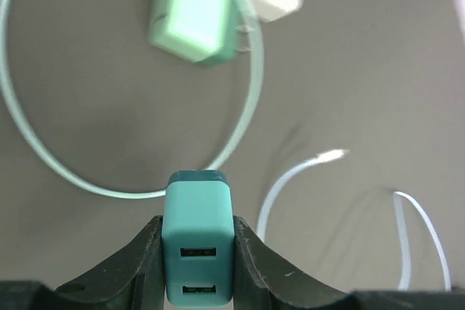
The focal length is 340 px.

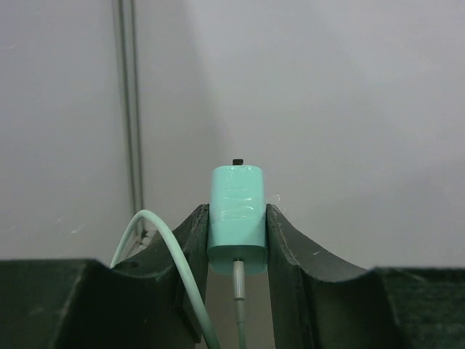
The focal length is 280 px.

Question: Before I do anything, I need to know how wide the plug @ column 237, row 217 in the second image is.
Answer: 25 millimeters

